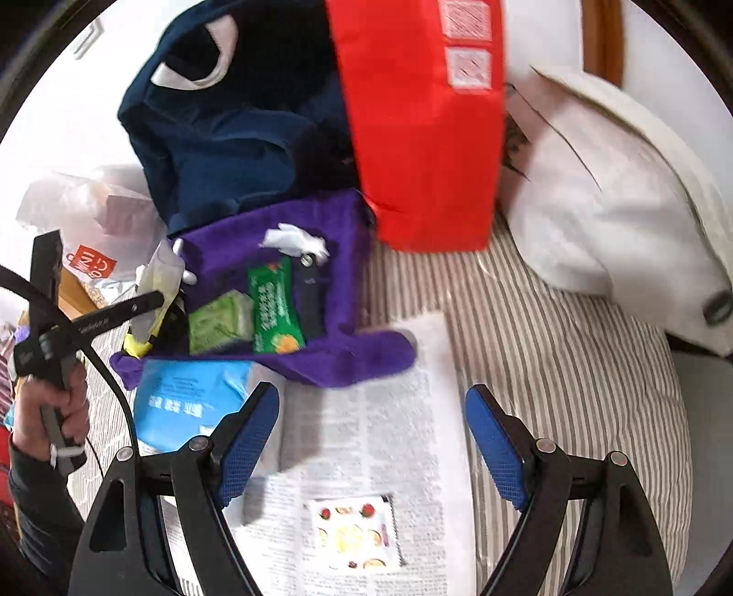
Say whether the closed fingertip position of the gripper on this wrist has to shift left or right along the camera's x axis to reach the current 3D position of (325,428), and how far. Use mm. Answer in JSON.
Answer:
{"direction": "left", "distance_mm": 38}

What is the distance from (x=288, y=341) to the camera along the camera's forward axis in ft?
0.817

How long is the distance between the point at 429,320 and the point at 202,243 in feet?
1.119

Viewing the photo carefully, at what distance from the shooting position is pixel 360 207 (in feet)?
0.954

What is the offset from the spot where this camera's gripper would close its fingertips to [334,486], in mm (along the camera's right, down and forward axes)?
(-30, 96, 54)

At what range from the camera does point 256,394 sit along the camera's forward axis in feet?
0.324

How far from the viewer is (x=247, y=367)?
0.189 m

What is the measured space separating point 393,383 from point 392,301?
78 millimetres

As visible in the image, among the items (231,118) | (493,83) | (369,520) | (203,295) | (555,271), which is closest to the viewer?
(493,83)

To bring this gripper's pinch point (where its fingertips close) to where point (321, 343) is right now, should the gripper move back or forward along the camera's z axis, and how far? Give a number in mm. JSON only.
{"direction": "forward", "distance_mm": 97}

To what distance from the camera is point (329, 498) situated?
17.8cm

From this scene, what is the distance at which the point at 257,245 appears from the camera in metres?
0.337

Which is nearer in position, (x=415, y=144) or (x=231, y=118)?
(x=415, y=144)

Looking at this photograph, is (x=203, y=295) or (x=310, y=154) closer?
(x=310, y=154)

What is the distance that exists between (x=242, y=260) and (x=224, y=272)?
31 mm

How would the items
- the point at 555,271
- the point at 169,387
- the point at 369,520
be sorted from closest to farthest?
1. the point at 369,520
2. the point at 169,387
3. the point at 555,271

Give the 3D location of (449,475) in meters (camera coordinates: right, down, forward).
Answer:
(0.055, 0.116, 0.170)

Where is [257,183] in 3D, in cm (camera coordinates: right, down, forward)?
(-16.4, -18.2, 34.9)

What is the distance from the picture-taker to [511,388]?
195 millimetres

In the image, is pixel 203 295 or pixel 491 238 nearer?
pixel 491 238

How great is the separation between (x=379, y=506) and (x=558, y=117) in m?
0.354

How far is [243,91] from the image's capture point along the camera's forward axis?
23.5 centimetres

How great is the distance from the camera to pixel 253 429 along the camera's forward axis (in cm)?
8.4

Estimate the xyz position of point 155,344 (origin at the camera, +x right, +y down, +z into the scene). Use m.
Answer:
(-0.255, 0.040, 0.259)

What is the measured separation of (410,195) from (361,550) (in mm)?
279

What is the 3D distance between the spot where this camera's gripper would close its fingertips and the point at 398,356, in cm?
8.8

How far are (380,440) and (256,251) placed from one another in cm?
26.8
